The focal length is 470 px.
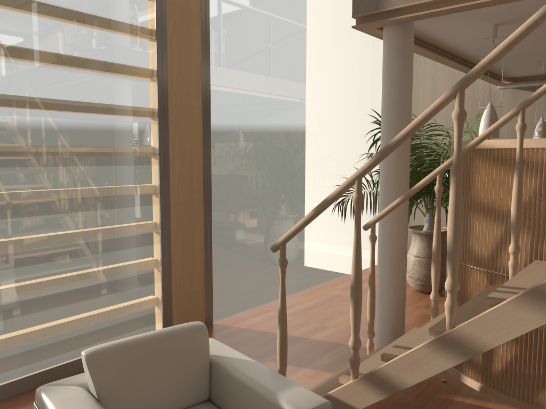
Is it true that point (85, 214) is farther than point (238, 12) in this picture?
No

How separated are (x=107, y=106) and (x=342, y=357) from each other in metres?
2.57

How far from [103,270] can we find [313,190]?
2.70m

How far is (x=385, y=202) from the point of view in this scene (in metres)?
3.24

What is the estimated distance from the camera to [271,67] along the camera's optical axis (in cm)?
476

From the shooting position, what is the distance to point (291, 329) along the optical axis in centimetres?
422

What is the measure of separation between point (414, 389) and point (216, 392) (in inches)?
61.9

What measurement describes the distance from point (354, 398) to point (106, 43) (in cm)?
284

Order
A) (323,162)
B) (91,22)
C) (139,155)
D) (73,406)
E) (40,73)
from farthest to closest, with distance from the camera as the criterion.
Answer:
1. (323,162)
2. (139,155)
3. (91,22)
4. (40,73)
5. (73,406)

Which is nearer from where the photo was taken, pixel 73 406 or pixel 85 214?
pixel 73 406

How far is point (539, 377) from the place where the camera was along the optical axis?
264 centimetres

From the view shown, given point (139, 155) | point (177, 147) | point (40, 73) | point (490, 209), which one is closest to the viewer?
point (490, 209)

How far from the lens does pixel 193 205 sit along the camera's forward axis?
409cm

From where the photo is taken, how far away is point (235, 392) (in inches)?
82.3

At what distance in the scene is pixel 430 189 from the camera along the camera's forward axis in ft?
17.3

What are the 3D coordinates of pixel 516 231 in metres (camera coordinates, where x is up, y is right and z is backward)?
(-0.14, 1.28, -2.49)

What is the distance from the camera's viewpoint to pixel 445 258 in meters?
5.22

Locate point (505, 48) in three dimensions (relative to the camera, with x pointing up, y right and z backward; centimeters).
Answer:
(53, 80, -162)

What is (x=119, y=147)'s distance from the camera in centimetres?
350

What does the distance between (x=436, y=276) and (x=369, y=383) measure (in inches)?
38.8

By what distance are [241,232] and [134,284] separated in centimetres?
124

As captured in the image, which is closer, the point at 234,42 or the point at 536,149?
the point at 536,149

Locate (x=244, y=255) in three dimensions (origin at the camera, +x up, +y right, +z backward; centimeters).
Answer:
(-51, -28, -464)
